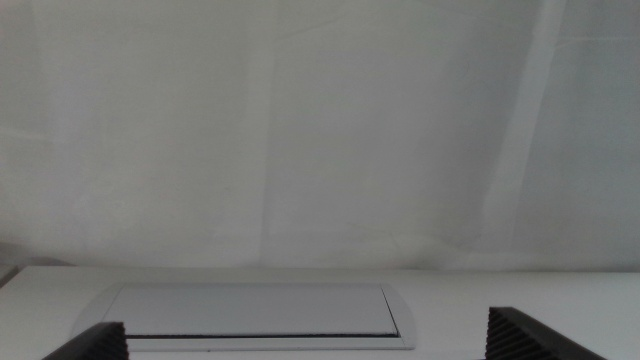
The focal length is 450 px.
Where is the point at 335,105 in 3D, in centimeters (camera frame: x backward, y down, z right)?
(-50.5, -8.6, 1.2)

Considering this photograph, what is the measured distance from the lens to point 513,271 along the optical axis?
1.967ft

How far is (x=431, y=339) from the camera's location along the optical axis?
44.3 centimetres

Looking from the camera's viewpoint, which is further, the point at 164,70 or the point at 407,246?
the point at 407,246

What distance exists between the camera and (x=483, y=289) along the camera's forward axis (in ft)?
1.76

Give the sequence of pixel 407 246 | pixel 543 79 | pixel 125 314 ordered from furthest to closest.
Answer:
pixel 407 246, pixel 543 79, pixel 125 314

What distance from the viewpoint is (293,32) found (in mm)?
469

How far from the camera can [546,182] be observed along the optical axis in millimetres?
571

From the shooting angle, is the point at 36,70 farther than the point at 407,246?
No

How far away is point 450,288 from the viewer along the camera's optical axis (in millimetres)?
538

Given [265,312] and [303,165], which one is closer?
[265,312]

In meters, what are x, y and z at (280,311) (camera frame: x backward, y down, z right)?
(-0.476, 0.136, -0.047)

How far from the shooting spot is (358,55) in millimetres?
485

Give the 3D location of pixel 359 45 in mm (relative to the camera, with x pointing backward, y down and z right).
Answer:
(-481, -145, 37)

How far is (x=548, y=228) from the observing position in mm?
597

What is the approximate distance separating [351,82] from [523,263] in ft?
1.12

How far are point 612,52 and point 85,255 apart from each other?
0.67 metres

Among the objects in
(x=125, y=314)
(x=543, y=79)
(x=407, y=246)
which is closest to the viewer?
(x=125, y=314)

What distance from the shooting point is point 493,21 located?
1.599 feet

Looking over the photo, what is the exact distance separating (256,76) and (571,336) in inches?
16.77

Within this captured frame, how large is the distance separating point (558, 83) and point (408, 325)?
322 millimetres

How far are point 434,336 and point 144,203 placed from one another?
1.180 ft

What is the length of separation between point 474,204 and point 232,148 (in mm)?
309
